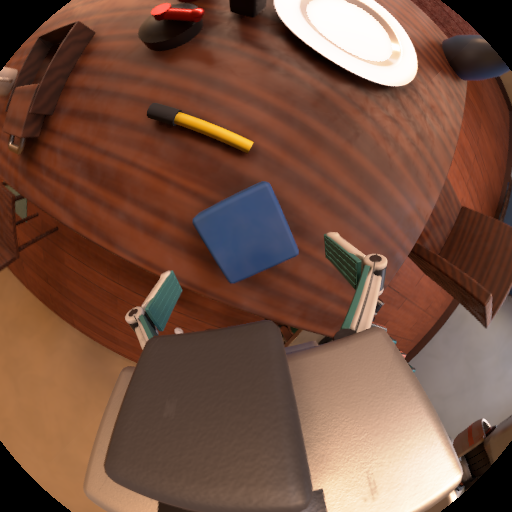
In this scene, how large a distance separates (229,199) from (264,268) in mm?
94

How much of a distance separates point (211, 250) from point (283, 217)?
0.093m

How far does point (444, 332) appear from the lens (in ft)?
5.069

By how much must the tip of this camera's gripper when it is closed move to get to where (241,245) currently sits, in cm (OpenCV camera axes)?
(-1.0, -1.9, 5.0)

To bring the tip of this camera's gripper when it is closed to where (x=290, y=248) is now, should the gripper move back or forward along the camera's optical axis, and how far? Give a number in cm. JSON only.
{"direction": "forward", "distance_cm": 5.5}

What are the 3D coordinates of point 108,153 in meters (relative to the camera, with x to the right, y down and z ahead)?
(-0.211, -0.147, 0.186)

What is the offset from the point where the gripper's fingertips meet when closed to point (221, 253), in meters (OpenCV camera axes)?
(-0.035, -0.010, 0.052)

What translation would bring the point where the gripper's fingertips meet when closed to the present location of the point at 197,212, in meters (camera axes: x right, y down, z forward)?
(-0.070, -0.064, 0.064)

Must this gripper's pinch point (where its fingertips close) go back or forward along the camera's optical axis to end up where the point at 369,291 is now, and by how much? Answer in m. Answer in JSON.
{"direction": "back", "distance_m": 0.081}

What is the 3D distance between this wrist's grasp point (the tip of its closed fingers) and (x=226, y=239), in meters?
0.059

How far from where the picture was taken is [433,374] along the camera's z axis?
1.394m

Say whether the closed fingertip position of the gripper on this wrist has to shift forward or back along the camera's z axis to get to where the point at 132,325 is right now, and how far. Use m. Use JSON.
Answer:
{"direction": "back", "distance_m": 0.063}

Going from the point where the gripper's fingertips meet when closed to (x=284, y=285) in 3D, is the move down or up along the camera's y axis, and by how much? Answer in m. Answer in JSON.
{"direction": "down", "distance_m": 0.039}

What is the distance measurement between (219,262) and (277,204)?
0.321ft

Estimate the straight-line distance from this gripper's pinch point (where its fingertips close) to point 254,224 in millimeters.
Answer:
59

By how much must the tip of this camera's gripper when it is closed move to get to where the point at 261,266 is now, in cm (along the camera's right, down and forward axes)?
(1.3, 0.6, 6.3)

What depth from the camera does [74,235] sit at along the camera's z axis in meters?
0.968

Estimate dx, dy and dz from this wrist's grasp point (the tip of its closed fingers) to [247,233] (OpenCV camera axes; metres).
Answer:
(-0.003, -0.033, 0.044)

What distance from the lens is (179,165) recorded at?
0.684 feet

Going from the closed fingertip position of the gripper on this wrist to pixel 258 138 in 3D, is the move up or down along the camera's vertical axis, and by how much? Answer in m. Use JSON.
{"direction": "up", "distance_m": 0.150}
